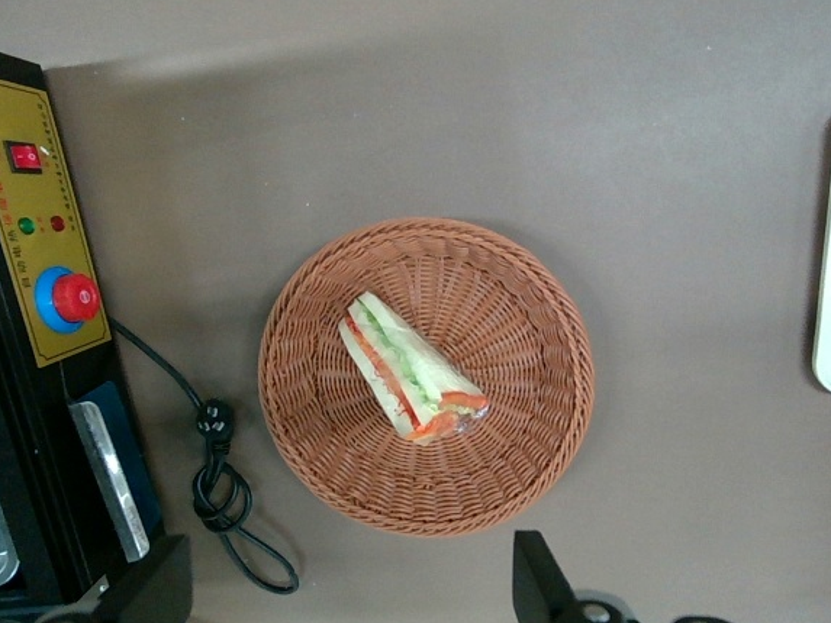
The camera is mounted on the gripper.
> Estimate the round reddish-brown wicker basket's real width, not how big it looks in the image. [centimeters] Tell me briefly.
roughly 28.9 cm
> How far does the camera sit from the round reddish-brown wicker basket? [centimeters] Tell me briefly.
Around 51.0 cm.
